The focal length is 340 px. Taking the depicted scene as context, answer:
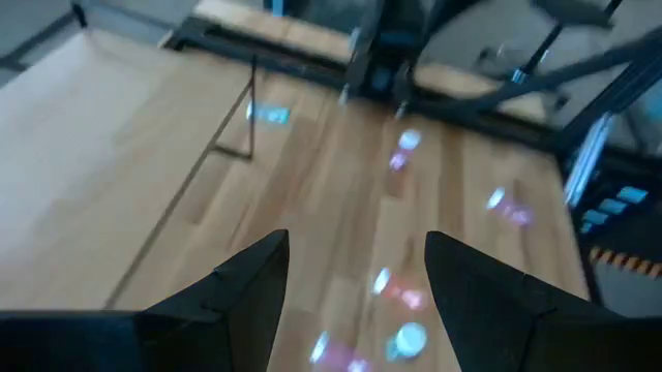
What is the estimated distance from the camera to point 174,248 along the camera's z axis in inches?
15.89

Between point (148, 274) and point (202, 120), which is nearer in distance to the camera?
point (202, 120)

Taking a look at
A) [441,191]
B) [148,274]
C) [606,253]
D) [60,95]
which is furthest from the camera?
[606,253]

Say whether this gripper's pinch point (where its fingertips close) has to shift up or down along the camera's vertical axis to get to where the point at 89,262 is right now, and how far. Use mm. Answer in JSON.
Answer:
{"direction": "down", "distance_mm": 34}

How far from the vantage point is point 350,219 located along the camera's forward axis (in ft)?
1.548

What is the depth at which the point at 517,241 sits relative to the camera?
501 mm

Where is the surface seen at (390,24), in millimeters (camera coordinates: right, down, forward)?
(88, -252, 510)

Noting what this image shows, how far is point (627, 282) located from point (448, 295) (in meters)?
2.036

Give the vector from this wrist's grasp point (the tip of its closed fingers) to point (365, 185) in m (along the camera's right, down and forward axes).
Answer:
(0.039, -0.024, 0.401)

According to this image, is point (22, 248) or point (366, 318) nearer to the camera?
point (22, 248)

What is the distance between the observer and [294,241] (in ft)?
1.436

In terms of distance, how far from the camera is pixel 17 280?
0.222m

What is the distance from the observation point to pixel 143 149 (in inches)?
11.73

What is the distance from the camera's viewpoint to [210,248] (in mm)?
412

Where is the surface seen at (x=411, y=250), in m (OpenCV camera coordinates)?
(0.107, 0.085, 0.461)

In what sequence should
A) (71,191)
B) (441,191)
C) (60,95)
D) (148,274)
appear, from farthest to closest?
(441,191) > (148,274) > (60,95) > (71,191)

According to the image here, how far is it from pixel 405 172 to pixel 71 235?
0.433m

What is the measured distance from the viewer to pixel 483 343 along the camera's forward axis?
7.5cm

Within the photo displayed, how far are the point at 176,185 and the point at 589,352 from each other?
292mm

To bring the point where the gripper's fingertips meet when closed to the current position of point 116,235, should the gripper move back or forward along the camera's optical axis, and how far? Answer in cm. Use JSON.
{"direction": "forward", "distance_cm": 14.1}

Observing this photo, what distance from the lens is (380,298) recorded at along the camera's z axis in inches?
16.34

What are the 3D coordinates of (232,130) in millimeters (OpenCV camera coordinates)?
(-158, -91, 523)

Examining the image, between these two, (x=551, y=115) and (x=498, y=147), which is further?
(x=551, y=115)

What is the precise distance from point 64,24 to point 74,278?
7.736 ft

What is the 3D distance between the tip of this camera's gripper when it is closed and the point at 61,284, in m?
0.231

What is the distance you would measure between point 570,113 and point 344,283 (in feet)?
1.932

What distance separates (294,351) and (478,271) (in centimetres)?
33.7
